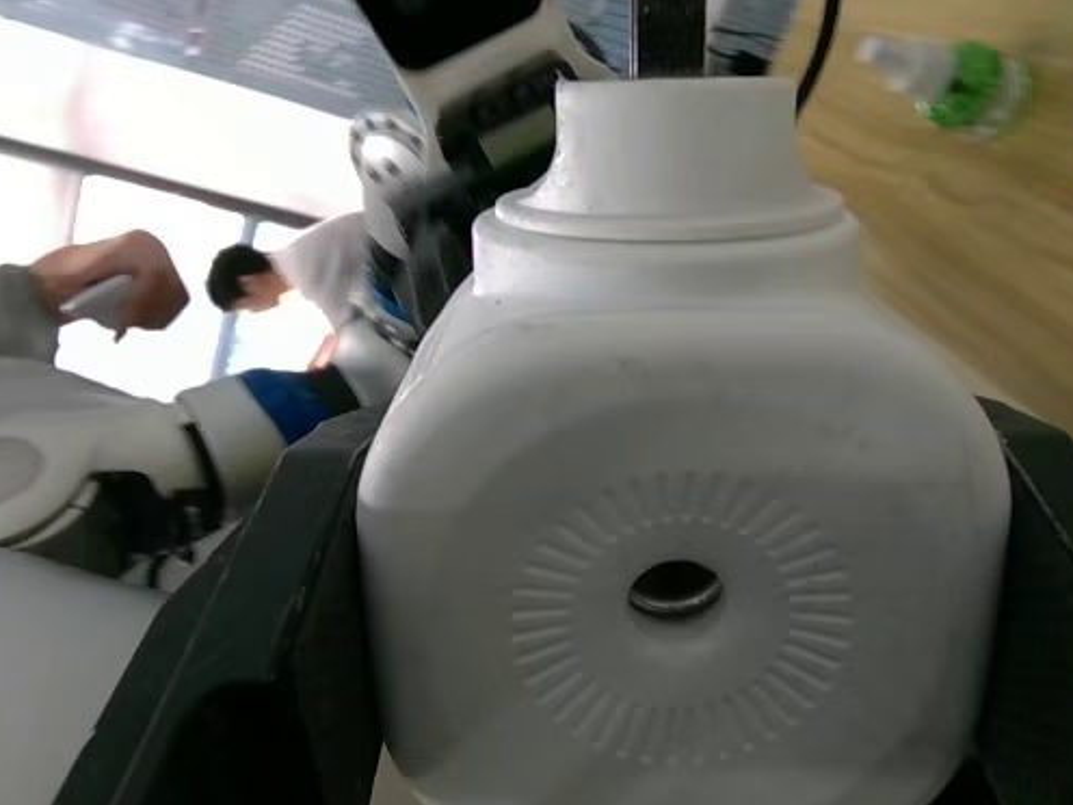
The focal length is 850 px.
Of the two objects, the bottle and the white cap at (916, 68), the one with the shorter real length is the white cap.
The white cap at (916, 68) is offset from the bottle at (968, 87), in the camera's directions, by 2.9 cm left, 0.8 cm up and 0.6 cm back.
